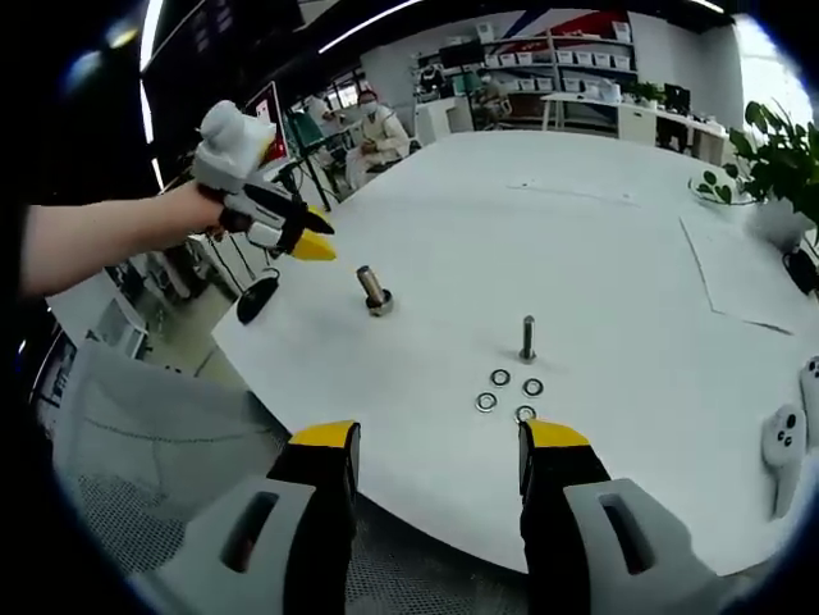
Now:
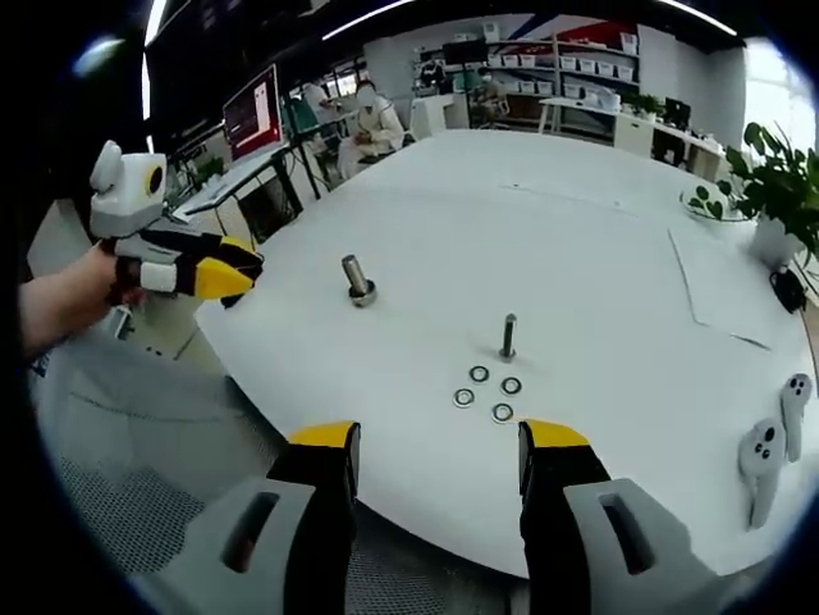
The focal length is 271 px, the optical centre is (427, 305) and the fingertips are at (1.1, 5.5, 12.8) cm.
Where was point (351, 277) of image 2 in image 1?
[367, 287]
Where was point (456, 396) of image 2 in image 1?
[478, 401]
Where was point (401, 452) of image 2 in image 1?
[421, 460]
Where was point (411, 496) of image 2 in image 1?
[431, 501]
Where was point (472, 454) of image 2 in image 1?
[495, 457]
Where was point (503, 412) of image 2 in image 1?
[526, 414]
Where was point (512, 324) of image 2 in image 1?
[531, 326]
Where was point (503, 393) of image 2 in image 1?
[525, 396]
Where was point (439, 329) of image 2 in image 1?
[457, 335]
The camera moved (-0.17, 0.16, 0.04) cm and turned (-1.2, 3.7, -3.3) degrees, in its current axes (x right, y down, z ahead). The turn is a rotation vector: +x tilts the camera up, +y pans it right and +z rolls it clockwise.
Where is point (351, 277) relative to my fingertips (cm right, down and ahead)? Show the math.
In image 1: (367, 287)
Lens distortion: small
With the camera's turn undone = (367, 287) rotated by (1.2, -3.7, 3.3) degrees = (350, 277)
Disparity in x = 350 - 351 = -1 px, too small to triangulate
Depth by eye ~ 31.5 cm
Right of the camera ~ -9.2 cm
Down from the camera ~ -3.4 cm
From the fingertips = (right, down, depth) - fingertips = (-9.2, -3.4, 31.5) - (1.1, 5.5, 12.8) = (-10.3, -8.9, 18.7) cm
Between the fingers? no
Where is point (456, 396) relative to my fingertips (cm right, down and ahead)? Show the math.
In image 1: (478, 401)
Lens distortion: small
With the camera's turn undone = (478, 401) rotated by (1.2, -3.7, 3.3) degrees = (454, 396)
Disparity in x = 454 - 456 = -2 px, too small to triangulate
Depth by eye ~ 24.1 cm
Right of the camera ~ 2.6 cm
Down from the camera ~ 8.5 cm
From the fingertips = (right, down, depth) - fingertips = (2.6, 8.5, 24.1) - (1.1, 5.5, 12.8) = (1.5, 3.0, 11.3) cm
Between the fingers? no
